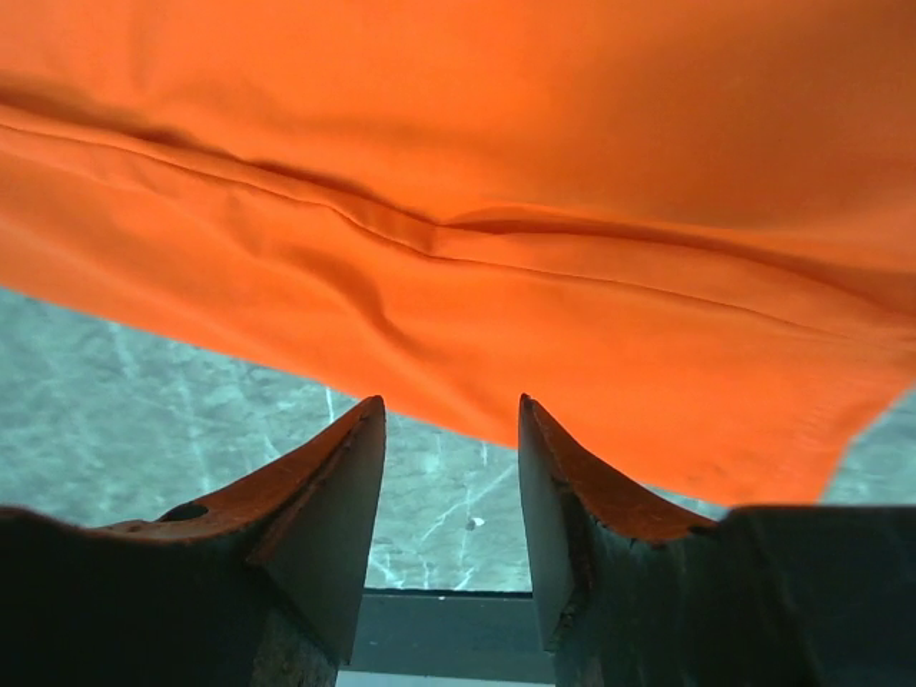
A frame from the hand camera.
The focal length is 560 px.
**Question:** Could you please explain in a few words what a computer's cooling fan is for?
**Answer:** Keeping its components from overheating

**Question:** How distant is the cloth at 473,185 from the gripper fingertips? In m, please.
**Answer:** 0.080 metres

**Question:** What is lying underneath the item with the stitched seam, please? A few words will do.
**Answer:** A mottled grey surface

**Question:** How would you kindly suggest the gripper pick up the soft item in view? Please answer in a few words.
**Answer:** Pinch a fold and lift gently

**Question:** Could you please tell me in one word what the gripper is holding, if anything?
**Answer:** Nothing

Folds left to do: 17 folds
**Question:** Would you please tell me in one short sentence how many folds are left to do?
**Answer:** There are 17 folds left to do.

